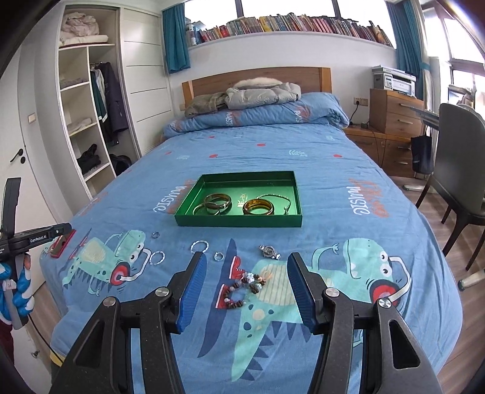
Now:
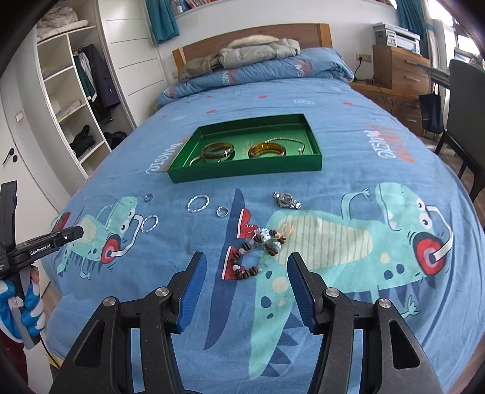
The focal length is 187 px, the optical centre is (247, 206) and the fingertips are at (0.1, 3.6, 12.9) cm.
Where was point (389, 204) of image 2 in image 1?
[353, 257]
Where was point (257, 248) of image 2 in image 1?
[243, 287]
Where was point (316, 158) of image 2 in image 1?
[297, 217]
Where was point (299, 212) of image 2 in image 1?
[278, 262]
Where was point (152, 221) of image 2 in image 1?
[159, 256]
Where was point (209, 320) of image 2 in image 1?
[203, 337]
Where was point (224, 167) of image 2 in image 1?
[222, 219]
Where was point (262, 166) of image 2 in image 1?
[252, 221]
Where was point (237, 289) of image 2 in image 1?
[226, 316]
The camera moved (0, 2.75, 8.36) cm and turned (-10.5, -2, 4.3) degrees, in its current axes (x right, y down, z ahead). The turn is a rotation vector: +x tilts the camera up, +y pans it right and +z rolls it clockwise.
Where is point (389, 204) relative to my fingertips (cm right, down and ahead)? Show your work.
In image 1: (353, 257)
Lens distortion: too large to triangulate
Estimated depth ~ 22.8 cm
Right of the camera ~ 22.1 cm
Down from the camera ~ -0.3 cm
Offset = (right, down, depth) - fingertips = (22.1, -0.3, 22.8) - (0.1, 3.6, 12.9) = (22.0, -3.9, 9.9) cm
Between the fingers? no
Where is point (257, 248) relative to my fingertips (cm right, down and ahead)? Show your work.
In image 1: (243, 287)
Lens distortion: small
With the camera's turn undone = (243, 287) rotated by (10.5, 2, -4.3) degrees = (254, 249)
Disparity in x = 254 - 257 = -3 px, too small to triangulate
Estimated depth ~ 24.0 cm
Right of the camera ~ 1.4 cm
Down from the camera ~ 5.5 cm
Offset = (right, down, depth) - fingertips = (1.4, 5.5, 24.0) - (0.1, 3.6, 12.9) = (1.3, 1.9, 11.1) cm
Between the fingers? no
